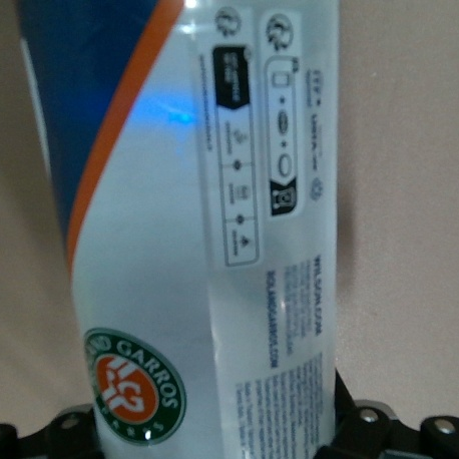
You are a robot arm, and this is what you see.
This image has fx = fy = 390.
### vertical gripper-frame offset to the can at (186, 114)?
3.7 in up

